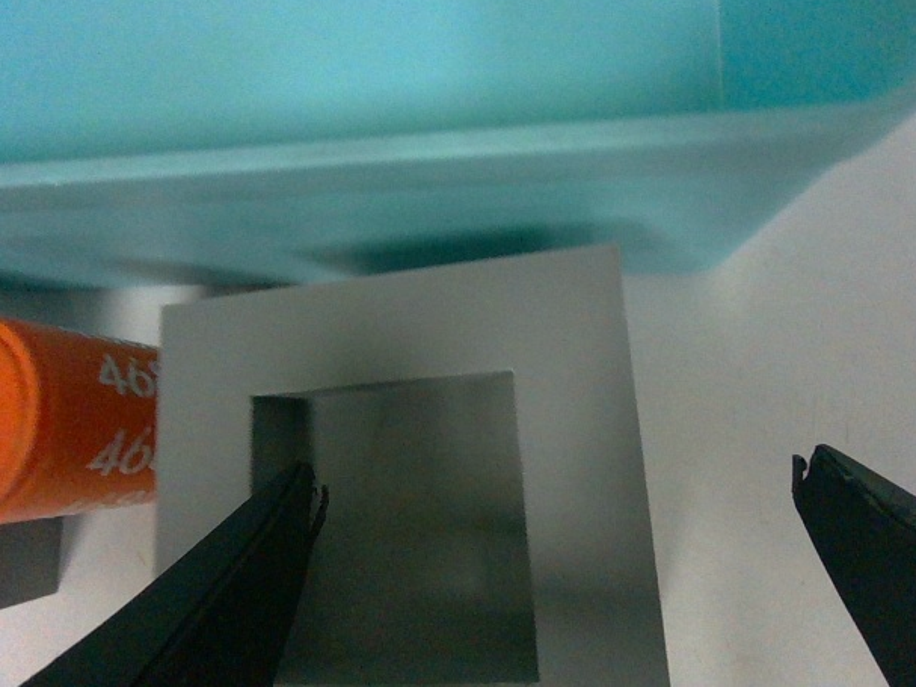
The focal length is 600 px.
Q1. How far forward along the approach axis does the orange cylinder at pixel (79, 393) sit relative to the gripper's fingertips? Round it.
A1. 3 centimetres

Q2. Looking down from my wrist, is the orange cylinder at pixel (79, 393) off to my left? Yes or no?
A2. Yes

